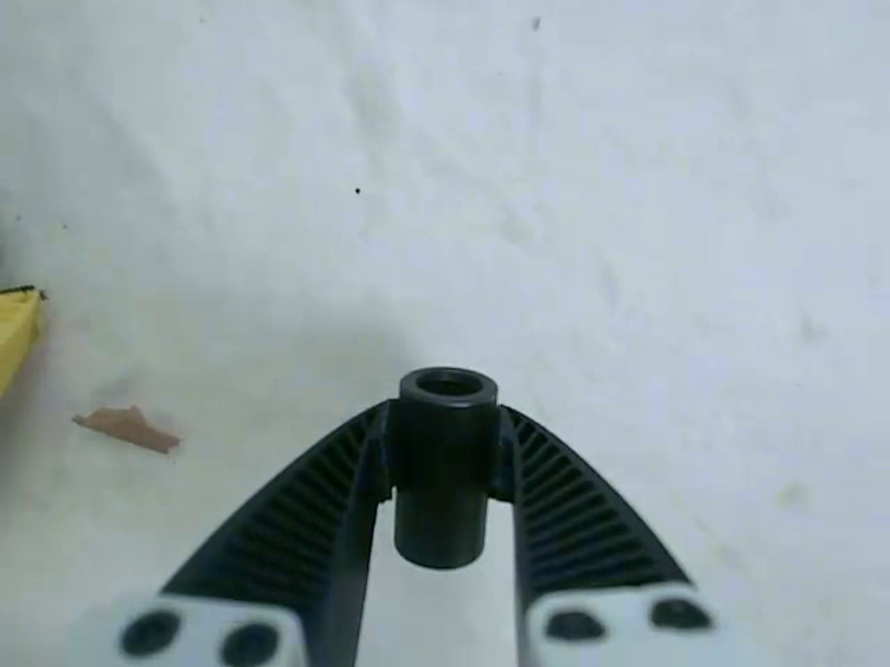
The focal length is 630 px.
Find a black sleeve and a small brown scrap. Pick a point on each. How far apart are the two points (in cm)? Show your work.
Black sleeve: pixel (445, 473), depth ≈ 12.1 cm
Small brown scrap: pixel (125, 430), depth ≈ 15.8 cm
Gap in the image plane ≈ 8.1 cm
Depth gap = 15.8 - 12.1 = 3.7 cm
Total distance = sqrt(gap in the image plane^2 + depth gap^2) = sqrt(8.1^2 + 3.7^2) = 8.9 cm
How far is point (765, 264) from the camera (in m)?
0.16
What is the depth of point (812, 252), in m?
0.16
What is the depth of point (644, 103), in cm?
15.2
